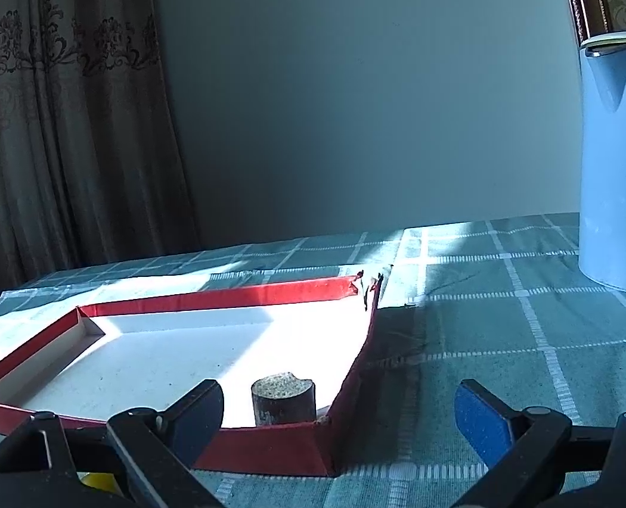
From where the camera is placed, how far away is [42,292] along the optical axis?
655 mm

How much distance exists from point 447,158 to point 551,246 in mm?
649

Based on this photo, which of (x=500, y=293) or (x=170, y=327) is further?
(x=170, y=327)

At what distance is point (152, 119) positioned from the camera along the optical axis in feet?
4.539

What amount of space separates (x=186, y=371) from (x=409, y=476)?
0.660ft

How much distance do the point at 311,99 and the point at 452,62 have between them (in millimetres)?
402

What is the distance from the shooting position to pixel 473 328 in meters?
0.316

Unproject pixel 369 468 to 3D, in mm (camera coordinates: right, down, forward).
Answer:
(27, 104, 198)

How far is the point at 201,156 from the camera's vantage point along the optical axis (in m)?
1.411

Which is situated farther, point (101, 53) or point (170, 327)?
point (101, 53)

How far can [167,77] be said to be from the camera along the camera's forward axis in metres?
1.393

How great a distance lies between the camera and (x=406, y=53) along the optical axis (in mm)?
1034

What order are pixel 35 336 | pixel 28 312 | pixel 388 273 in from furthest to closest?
pixel 28 312 → pixel 388 273 → pixel 35 336

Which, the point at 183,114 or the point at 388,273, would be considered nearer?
the point at 388,273

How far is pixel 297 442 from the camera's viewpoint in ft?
0.641

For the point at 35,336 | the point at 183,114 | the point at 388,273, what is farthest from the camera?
the point at 183,114

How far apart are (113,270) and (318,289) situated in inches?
19.51

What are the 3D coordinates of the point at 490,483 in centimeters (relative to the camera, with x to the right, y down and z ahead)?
(2.8, 3.7, 6.1)

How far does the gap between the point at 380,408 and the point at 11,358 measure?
330mm

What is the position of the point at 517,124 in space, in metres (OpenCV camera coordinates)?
(0.476, -0.313, 0.944)

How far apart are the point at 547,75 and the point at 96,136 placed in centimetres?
124.5

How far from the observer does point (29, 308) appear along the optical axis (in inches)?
23.19

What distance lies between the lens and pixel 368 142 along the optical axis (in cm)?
114.9
